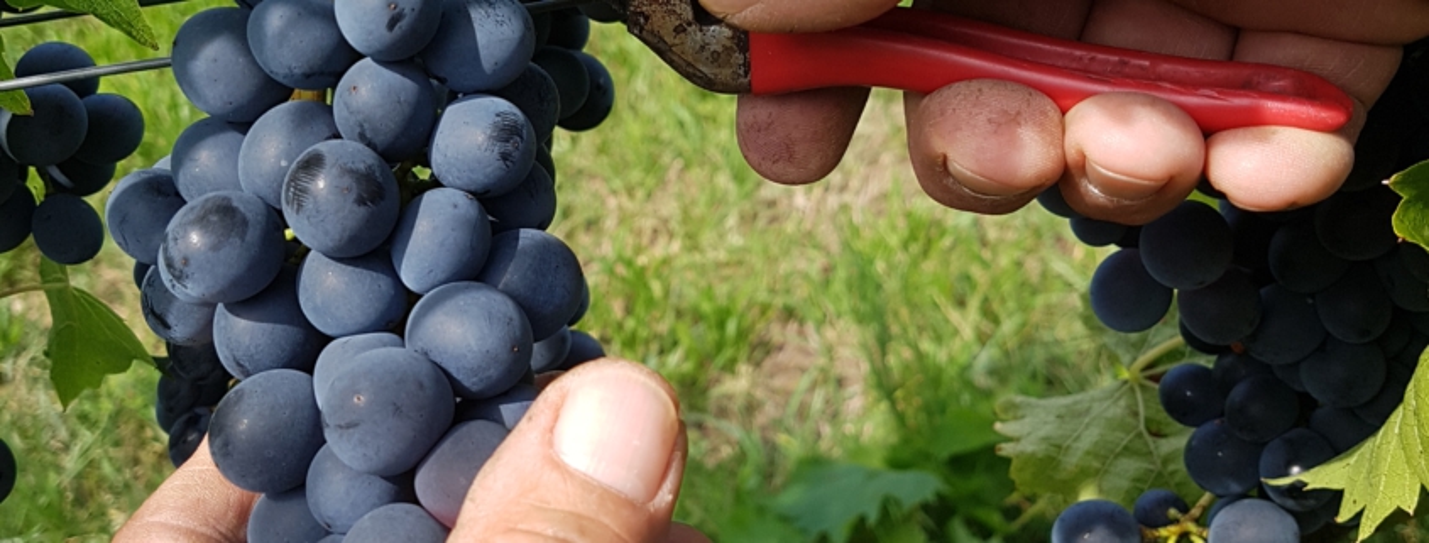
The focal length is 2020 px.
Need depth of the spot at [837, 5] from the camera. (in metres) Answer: 0.275
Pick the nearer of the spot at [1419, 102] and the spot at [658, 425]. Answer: spot at [658, 425]
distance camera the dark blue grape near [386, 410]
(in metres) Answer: 0.240
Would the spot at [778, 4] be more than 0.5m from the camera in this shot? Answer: No.
